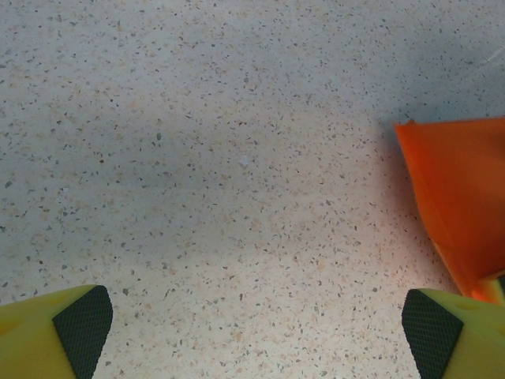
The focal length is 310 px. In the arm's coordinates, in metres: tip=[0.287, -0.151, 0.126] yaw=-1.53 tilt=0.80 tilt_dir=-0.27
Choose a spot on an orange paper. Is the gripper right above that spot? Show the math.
Orange paper: pixel (454, 159)
Going straight down, the gripper lands at: (205, 288)
Gap right in the image: about 0.194 m
Gap up in the image: about 0.099 m
Image right, in the arm's axes = (cos(yaw), sin(yaw)) = (cos(-1.53), sin(-1.53)) = (0.041, -0.999)
Image up, in the arm's axes = (-sin(yaw), cos(yaw)) = (0.999, 0.041)
Move = gap right * image right + gap up * image up = 0.194 * (0.041, -0.999) + 0.099 * (0.999, 0.041) = (0.107, -0.190) m
Target = tip + move = (0.287, -0.151) + (0.107, -0.190) = (0.394, -0.341) m
Distance to move = sqrt(0.107^2 + (-0.190)^2) = 0.218 m
Lined up (within 0.02 m)? 0.218 >= 0.02, so no
